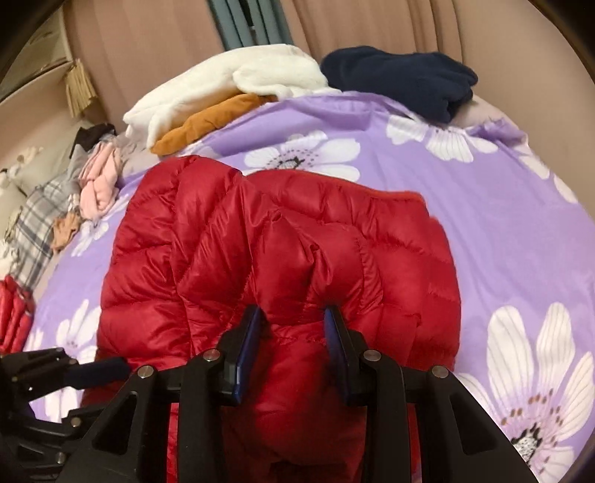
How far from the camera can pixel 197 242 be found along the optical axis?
0.389 ft

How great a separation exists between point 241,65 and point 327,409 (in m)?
0.57

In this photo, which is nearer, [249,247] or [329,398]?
[329,398]

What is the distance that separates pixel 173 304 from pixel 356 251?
0.11m

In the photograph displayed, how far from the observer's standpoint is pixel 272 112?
0.37 metres

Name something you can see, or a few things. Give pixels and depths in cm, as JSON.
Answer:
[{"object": "navy garment", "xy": [405, 79], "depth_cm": 26.1}, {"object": "orange garment", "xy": [200, 124], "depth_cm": 40.2}, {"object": "cream fleece", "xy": [238, 79], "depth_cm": 37.2}]

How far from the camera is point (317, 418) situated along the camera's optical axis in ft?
0.26

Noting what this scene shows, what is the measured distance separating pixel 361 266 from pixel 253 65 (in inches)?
19.67

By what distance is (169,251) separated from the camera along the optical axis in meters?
0.12

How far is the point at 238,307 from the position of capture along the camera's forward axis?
0.12 meters

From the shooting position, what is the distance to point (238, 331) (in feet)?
0.30

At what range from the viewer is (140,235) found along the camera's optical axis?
0.12 meters

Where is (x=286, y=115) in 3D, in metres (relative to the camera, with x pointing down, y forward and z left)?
(-0.256, 0.369, 0.017)

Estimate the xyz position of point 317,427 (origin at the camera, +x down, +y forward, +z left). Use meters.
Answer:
(0.075, 0.077, -0.009)

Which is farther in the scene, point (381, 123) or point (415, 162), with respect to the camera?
point (381, 123)

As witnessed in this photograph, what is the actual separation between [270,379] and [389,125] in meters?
0.40

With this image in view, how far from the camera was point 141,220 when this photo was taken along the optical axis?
127mm

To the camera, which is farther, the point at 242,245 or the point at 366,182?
the point at 366,182
